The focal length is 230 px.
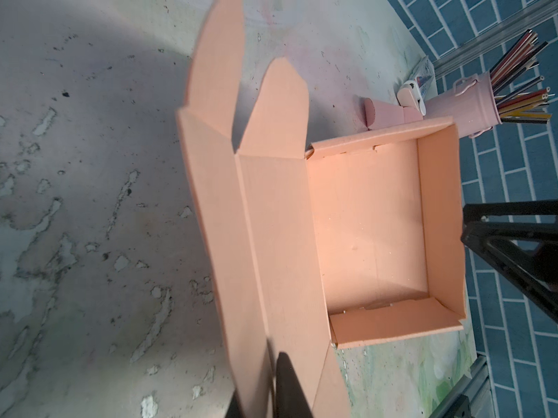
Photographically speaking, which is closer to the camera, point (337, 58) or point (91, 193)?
point (91, 193)

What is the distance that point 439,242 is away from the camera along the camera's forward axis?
0.22 meters

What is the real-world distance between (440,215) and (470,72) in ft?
2.34

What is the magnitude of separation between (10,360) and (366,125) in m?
0.41

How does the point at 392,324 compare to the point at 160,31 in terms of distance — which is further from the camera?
the point at 392,324

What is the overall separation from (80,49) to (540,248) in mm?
325

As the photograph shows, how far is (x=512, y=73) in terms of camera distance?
413 mm

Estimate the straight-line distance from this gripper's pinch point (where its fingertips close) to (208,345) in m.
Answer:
0.08

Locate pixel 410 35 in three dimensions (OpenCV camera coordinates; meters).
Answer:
(0.305, -0.377, 0.603)

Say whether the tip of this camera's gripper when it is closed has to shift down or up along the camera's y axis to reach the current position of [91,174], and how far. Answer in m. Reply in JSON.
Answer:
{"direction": "up", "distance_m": 0.076}

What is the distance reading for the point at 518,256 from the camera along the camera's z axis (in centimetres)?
17.3

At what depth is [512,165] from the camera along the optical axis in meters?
0.61

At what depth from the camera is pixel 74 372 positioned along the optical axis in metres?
0.11

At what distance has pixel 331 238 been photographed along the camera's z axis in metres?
0.22

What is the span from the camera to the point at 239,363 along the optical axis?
0.215ft

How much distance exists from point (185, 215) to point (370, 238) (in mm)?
166

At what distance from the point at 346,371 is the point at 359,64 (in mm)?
401

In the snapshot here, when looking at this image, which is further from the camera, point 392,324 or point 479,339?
point 479,339

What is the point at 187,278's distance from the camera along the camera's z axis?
0.15 metres

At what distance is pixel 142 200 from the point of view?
0.469 ft

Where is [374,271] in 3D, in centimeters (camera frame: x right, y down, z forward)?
(9.1, 5.7, 22.7)

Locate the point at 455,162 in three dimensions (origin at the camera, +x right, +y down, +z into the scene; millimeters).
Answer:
(138, -33, 195)

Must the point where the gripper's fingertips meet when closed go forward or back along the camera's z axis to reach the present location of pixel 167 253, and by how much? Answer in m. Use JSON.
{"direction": "forward", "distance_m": 0.057}

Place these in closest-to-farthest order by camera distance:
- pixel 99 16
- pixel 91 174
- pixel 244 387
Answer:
pixel 244 387, pixel 91 174, pixel 99 16

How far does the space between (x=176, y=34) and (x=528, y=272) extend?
0.977ft

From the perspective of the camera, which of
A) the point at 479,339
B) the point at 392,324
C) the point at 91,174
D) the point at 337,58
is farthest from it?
the point at 479,339

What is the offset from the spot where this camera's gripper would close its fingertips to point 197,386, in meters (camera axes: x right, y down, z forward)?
(-0.047, 0.049, 0.052)
